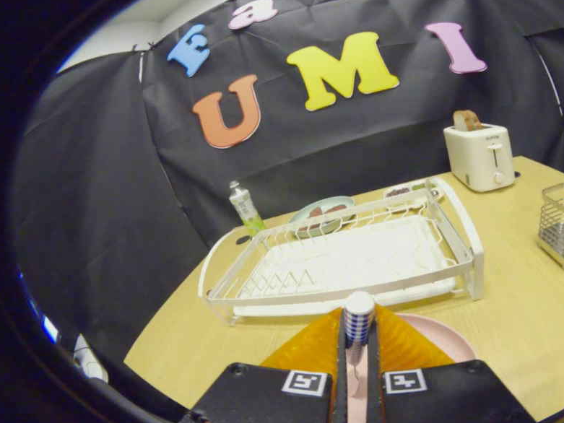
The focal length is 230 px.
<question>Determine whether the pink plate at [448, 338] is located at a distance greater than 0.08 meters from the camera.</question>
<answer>yes</answer>
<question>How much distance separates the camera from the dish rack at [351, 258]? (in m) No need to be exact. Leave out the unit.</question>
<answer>0.40</answer>
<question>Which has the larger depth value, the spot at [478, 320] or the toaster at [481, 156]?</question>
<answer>toaster at [481, 156]</answer>
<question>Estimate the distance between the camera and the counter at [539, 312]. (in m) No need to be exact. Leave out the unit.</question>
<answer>0.10</answer>
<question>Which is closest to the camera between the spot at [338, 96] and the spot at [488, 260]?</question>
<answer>spot at [488, 260]</answer>
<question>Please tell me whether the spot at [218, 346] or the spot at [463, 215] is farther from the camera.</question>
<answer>spot at [218, 346]</answer>
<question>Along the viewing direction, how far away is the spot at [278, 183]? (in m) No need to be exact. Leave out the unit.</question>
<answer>0.90</answer>
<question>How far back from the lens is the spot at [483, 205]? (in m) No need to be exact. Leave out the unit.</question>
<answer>0.36</answer>
